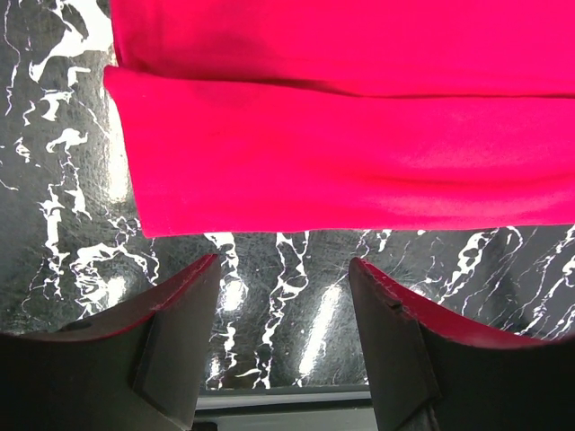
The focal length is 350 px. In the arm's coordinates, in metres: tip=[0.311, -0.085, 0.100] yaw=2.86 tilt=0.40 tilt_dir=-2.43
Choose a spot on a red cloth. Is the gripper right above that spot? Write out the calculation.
Red cloth: pixel (274, 116)
Where the gripper would land: (256, 184)
Error right in the picture ≈ 0.012 m
Error up in the picture ≈ 0.042 m
Picture right, in the arm's axes = (cos(yaw), sin(yaw)) = (cos(2.86), sin(2.86)) = (-0.961, 0.278)
Picture up, in the arm's axes = (-sin(yaw), cos(yaw)) = (-0.278, -0.961)
Move = error right × picture right + error up × picture up = 0.012 × (-0.961, 0.278) + 0.042 × (-0.278, -0.961) = (-0.023, -0.037) m
New position = tip + move = (0.311, -0.085) + (-0.023, -0.037) = (0.288, -0.122) m
Distance to move = √((-0.023)² + (-0.037)²) = 0.044 m
Lined up (within 0.02 m)? 0.044 ≥ 0.02, so no
